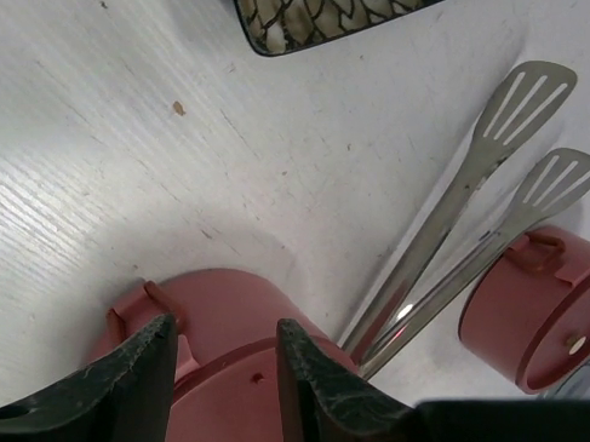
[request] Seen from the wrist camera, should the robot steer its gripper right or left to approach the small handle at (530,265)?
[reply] Right
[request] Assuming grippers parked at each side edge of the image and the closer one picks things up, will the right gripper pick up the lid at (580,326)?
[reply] Yes
